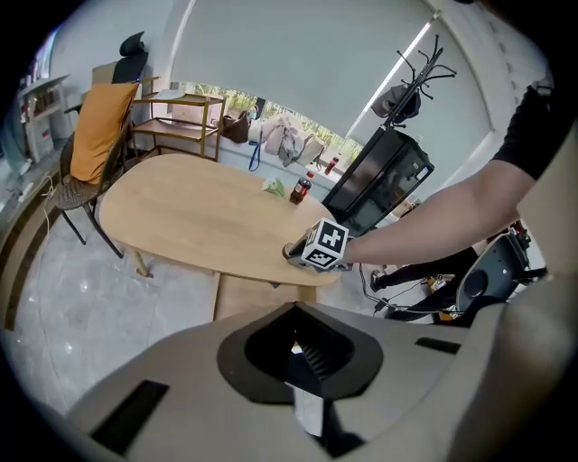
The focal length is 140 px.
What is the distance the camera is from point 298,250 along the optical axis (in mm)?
412

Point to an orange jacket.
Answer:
[97,135]

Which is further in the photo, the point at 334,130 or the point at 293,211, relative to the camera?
the point at 334,130

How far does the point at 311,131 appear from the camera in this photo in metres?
1.113

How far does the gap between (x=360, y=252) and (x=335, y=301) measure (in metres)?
0.842

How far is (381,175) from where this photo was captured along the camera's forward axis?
0.806 metres

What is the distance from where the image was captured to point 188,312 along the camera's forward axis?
535 millimetres

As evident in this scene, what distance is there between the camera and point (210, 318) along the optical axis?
0.294 m

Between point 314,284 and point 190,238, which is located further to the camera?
point 314,284

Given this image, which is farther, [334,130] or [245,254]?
[334,130]

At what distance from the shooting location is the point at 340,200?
3.544 feet

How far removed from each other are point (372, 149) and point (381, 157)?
92 millimetres

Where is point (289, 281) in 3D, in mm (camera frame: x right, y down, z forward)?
(-2, 153, 395)

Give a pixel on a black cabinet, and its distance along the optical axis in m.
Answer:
(380, 176), 0.812 m

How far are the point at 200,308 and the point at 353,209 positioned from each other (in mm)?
1225

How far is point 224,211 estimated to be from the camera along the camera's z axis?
0.442 meters

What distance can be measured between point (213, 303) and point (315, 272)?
0.330m

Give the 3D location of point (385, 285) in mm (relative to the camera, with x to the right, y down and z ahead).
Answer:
(912, 524, 1103)

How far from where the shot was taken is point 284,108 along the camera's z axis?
3.159 ft
